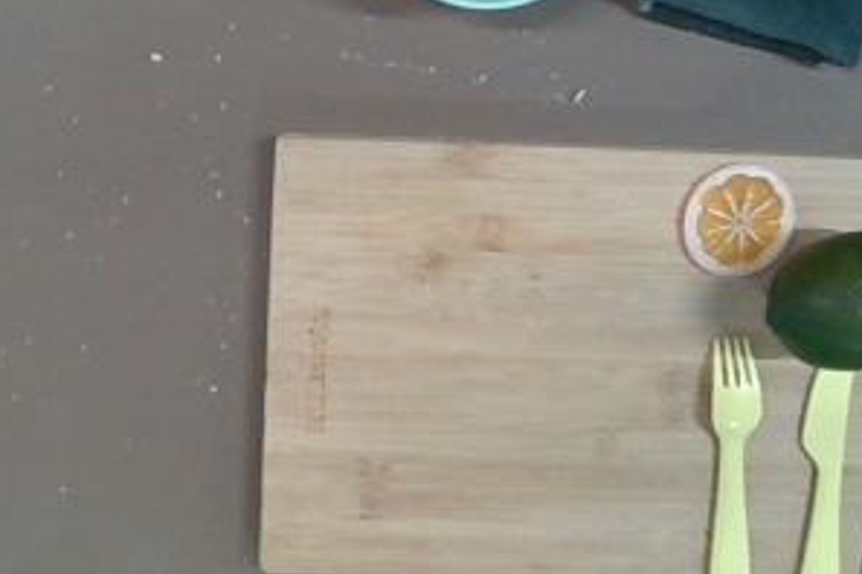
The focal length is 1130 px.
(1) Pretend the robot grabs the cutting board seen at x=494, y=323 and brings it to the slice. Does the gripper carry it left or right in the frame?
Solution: right
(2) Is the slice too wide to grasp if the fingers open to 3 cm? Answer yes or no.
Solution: yes
